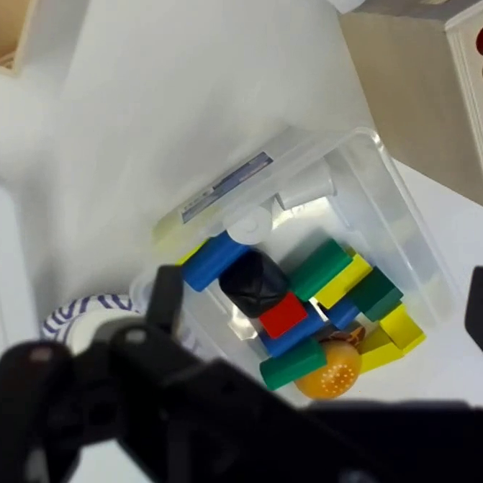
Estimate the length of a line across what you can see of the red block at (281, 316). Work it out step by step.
True span ≈ 4.2 cm
Edge pixels: (265, 330), (300, 302)
Apparent span = √((300 - 265)² + (330 - 302)²) = 45 px
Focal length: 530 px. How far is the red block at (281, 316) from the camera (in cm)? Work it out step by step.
Distance from the camera = focal length × true span / apparent span = 530 × 4.2 / 45 = 49.5 cm
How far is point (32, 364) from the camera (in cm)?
10.3
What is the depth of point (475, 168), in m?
0.354
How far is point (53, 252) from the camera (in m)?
0.442
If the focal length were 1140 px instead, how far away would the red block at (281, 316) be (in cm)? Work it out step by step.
Distance from the camera = focal length × true span / apparent span = 1140 × 4.2 / 45 = 106.4 cm
